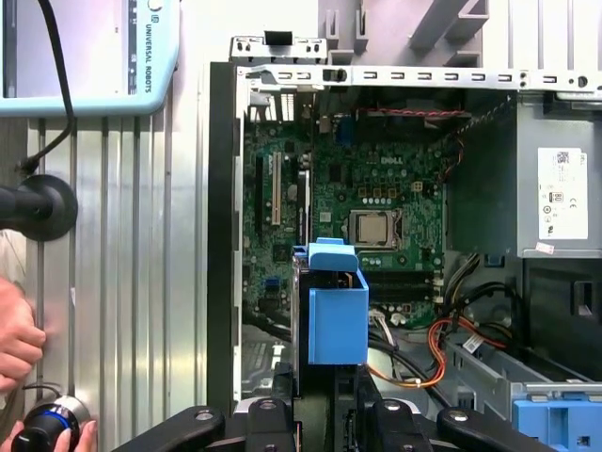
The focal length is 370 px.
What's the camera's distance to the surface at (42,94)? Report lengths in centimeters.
Approx. 44.2 cm.
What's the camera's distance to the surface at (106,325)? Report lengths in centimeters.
Approx. 46.3 cm.
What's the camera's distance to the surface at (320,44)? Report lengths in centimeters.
Approx. 34.1 cm.
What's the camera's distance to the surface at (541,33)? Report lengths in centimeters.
Approx. 47.8 cm.
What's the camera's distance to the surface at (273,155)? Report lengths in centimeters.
Approx. 43.9 cm.
